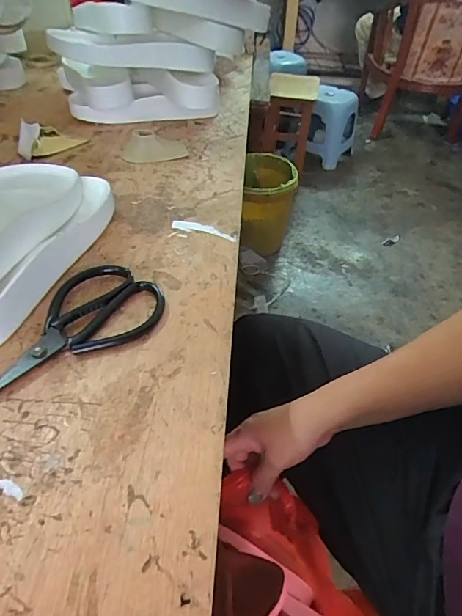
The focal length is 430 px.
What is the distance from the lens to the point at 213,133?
64.6 centimetres

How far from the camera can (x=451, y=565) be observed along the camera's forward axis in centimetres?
28.9

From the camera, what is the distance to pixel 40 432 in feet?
0.902

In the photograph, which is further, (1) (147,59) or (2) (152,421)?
(1) (147,59)

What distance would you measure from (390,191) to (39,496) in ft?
6.957

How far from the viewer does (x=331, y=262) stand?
5.243 feet

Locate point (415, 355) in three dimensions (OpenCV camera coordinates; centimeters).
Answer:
(17.5, 4.5, 40.4)

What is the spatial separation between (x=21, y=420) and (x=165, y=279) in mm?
169

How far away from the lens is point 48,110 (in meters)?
0.713

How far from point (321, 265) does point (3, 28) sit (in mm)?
1368

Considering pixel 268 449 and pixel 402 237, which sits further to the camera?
pixel 402 237

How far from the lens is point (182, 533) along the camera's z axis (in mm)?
235

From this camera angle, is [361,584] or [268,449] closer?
[268,449]

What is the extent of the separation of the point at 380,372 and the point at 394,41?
254.3 cm

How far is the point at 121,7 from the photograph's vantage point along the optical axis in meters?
0.612

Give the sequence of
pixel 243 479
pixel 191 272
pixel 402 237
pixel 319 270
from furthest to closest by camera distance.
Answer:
pixel 402 237 → pixel 319 270 → pixel 243 479 → pixel 191 272

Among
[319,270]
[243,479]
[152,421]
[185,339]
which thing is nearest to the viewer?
[152,421]

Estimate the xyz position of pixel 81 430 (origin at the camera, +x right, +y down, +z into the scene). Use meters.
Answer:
(-0.097, 0.080, 0.277)

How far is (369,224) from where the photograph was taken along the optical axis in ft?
5.916

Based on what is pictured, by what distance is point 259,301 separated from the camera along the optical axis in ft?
4.652

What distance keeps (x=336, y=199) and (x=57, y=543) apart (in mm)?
1925

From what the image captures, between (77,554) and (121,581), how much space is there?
28 mm

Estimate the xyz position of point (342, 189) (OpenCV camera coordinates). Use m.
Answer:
(0.538, -0.573, 2.058)
